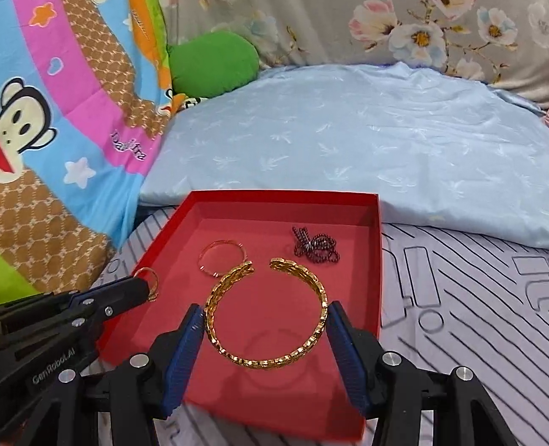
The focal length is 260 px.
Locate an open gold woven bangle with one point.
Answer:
(264, 311)

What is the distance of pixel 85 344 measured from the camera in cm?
7.3

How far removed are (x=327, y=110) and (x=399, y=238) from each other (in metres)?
0.358

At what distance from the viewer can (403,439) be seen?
1.62 inches

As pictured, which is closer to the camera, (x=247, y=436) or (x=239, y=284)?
(x=247, y=436)

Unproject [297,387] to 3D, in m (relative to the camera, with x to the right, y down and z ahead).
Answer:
(0.019, 0.130, 0.179)

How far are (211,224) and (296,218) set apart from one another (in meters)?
0.118

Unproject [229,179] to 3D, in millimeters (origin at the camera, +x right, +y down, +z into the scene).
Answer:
(-63, -61, 361)

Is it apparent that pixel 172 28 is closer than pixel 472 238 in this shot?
No

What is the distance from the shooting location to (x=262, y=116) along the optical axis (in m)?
0.546

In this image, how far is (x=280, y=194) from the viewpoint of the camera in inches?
12.04

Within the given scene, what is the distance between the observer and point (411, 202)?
0.274 m

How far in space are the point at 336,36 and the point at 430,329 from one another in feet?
3.157

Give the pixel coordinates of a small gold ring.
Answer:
(147, 278)

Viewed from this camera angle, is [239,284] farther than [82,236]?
No

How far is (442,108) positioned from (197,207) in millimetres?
601

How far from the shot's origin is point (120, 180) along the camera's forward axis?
16.62 inches

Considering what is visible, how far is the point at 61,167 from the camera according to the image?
0.337 m

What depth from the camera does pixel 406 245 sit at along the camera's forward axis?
268 millimetres
